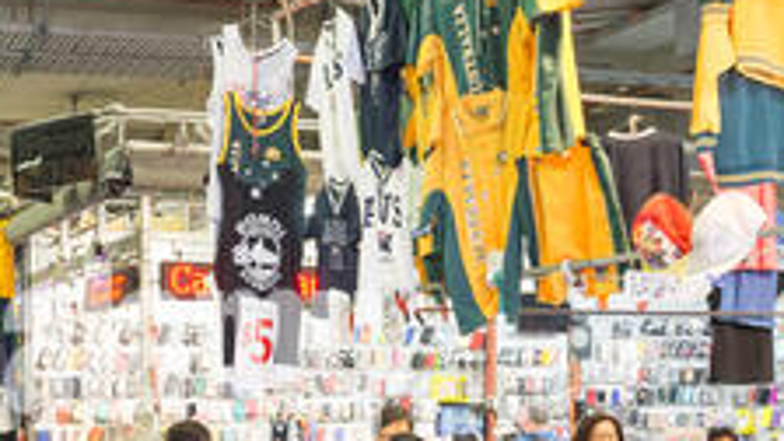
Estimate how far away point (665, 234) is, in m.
4.762
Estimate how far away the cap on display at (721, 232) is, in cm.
392.6
